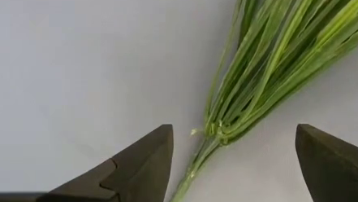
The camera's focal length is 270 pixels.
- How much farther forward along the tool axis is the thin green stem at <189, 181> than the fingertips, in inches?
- That'd be 1.1 inches.
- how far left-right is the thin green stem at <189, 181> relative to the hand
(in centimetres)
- Close to 2.7 centimetres to the left.
